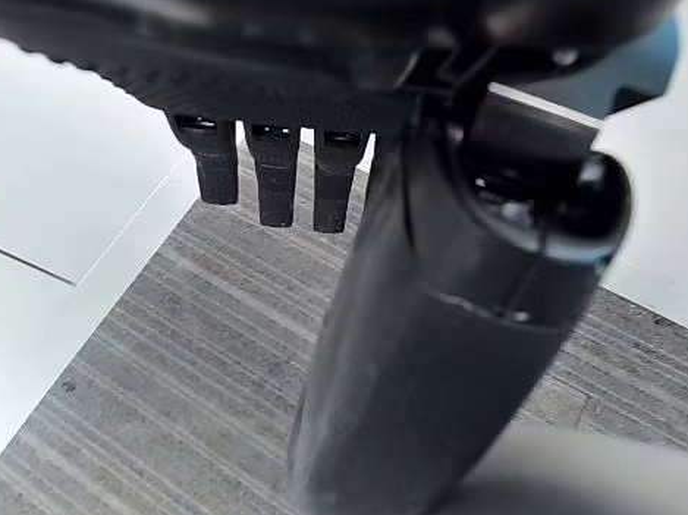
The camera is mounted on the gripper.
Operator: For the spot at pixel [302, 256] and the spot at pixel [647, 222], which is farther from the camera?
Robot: The spot at pixel [302, 256] lies farther out.
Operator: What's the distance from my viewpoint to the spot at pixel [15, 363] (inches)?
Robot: Roughly 23.6 inches.
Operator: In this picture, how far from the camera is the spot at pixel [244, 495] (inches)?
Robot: I'd say 24.0 inches.
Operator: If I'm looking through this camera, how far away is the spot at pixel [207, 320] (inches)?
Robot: Roughly 27.1 inches.
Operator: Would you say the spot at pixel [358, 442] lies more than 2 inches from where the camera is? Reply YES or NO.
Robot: YES
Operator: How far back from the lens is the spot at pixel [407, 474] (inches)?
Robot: 3.1 inches, roughly.
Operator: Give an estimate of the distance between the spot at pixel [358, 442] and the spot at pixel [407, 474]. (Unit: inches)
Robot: About 0.5 inches, straight-line.
